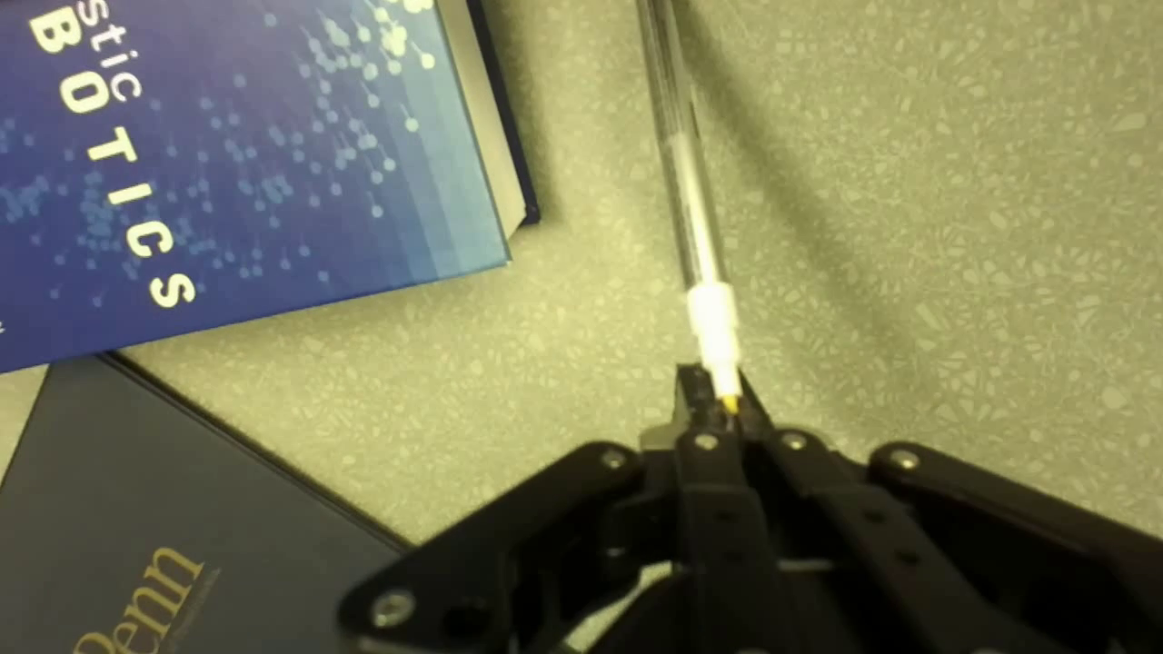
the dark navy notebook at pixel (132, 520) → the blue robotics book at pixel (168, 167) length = 0.175 meters.
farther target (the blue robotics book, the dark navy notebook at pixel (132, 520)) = The dark navy notebook.
